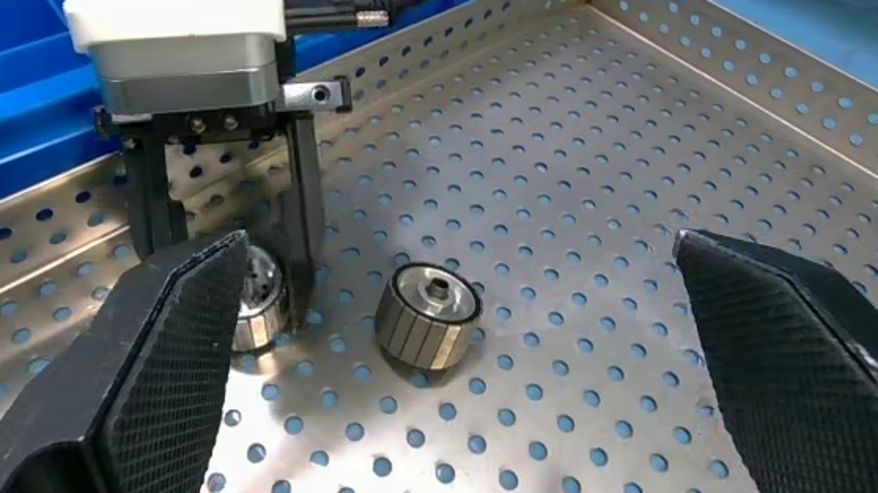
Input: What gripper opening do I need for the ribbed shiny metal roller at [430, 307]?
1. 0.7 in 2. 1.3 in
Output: 2
